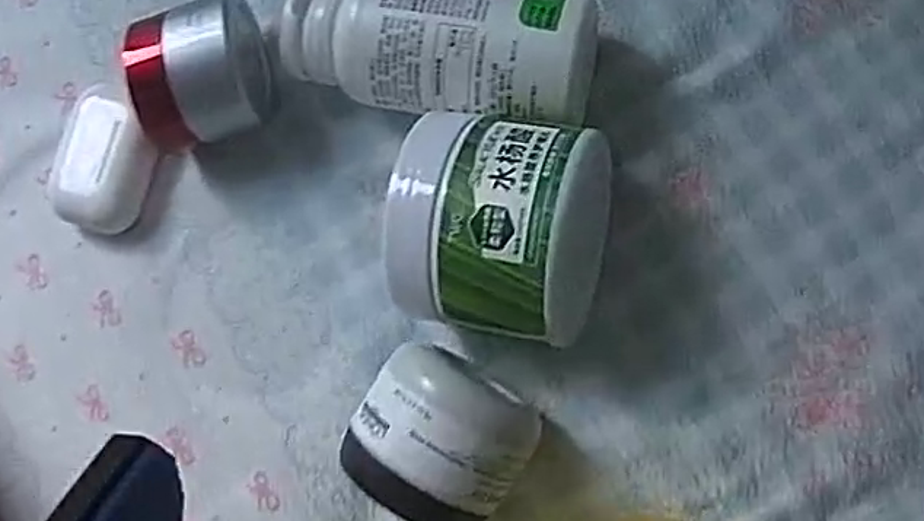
Would the red-and-silver jar near <197, 67> have a smaller row number than the green-labelled jar near <500, 225> in an image array where row 0 is the top?
(A) yes
(B) no
Answer: (A)
If the white bottle near <445, 43> and the red-and-silver jar near <197, 67> traded places, would the white bottle near <445, 43> end up to the right or left of the red-and-silver jar near <197, 67>?
(A) left
(B) right
Answer: (A)
Suppose the photo fades out column by column, beginning on the left. Is the white earbud case near <102, 162> gone before the middle of the picture?
(A) yes
(B) no
Answer: (A)
Printing this photo line by line beginning at the top, would the small dark-based jar near <440, 438> start printing later than the white bottle near <445, 43>?
(A) no
(B) yes
Answer: (B)
If the small dark-based jar near <440, 438> were packed so it is in the same image column as the red-and-silver jar near <197, 67>, would that mean pushing it left?
(A) yes
(B) no
Answer: (A)
Which is safer from a crop that removes the bottom part of the photo, the green-labelled jar near <500, 225> or the white bottle near <445, 43>?
(A) the white bottle
(B) the green-labelled jar
Answer: (A)
